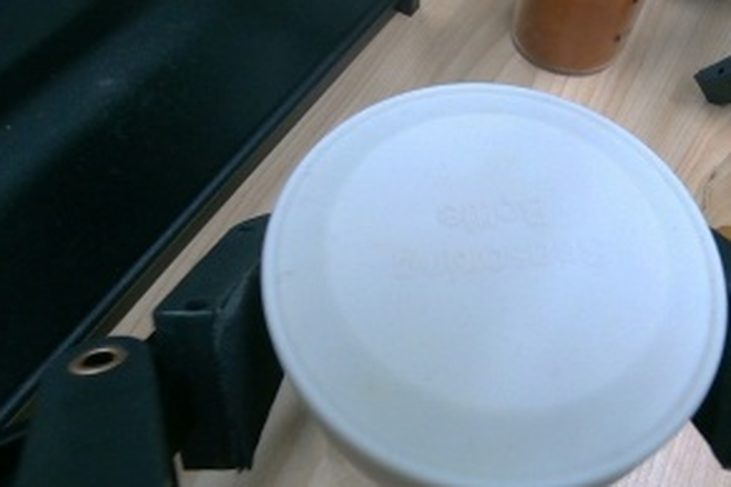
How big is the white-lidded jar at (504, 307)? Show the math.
Real span ≈ 6.7 cm
Edge pixels: (343, 123), (639, 461)
Span in pixels = √((639 - 343)² + (461 - 123)²) = 449 px
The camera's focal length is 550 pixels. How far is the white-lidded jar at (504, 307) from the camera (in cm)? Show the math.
Distance = focal length × real span / span in pixels = 550 × 6.7 / 449 = 8.2 cm
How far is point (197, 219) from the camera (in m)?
0.242
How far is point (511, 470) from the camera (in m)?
0.067
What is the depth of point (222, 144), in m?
0.258
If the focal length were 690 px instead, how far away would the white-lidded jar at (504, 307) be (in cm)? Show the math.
Distance = focal length × real span / span in pixels = 690 × 6.7 / 449 = 10.3 cm
